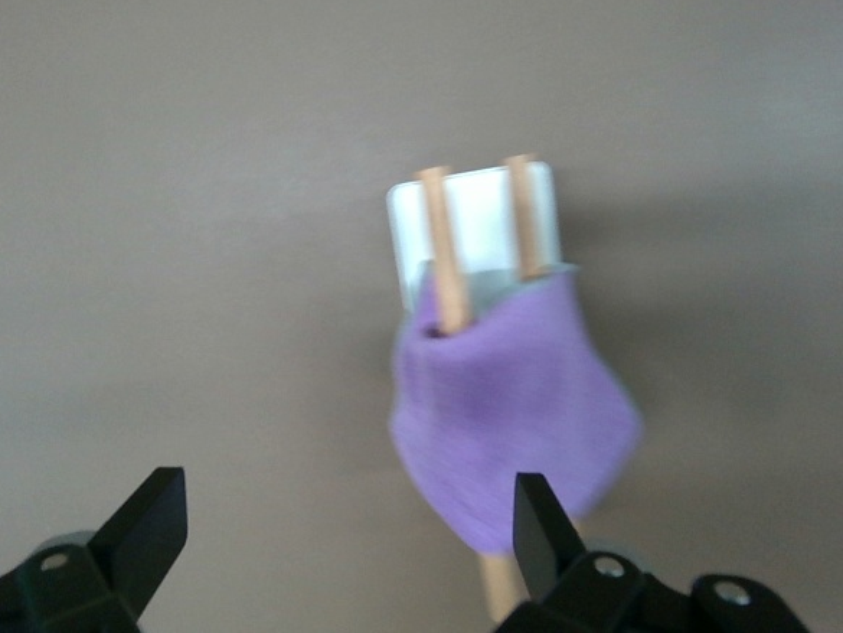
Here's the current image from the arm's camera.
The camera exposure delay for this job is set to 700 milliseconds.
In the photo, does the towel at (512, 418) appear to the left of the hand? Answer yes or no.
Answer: No
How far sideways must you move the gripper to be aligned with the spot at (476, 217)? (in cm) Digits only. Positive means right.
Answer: 7
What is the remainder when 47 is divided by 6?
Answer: The remainder is 5.
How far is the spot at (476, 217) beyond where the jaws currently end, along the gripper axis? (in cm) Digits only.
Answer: 23
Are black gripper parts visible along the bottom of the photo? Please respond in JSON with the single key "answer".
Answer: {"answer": "yes"}
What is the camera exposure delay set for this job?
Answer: The camera exposure delay is set to 700 milliseconds.
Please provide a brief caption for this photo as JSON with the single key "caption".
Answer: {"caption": "A purple cloth draped over an object with a white panel, set against a plain grey surface"}
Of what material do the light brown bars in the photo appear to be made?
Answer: The light brown bars appear to be made of wood.
